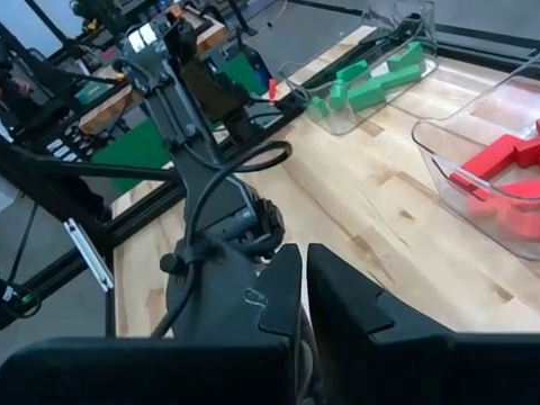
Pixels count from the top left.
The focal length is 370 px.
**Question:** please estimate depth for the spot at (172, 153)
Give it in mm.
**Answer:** ~336 mm.

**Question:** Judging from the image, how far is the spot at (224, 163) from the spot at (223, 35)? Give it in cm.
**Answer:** ~147.2 cm.

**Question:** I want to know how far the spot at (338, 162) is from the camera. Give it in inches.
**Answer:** ~23.4 in.

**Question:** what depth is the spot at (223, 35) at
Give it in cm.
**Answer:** ~160.8 cm.

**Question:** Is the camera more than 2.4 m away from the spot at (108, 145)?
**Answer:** Nope.

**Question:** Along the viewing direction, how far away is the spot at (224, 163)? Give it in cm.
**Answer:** ~32.7 cm.

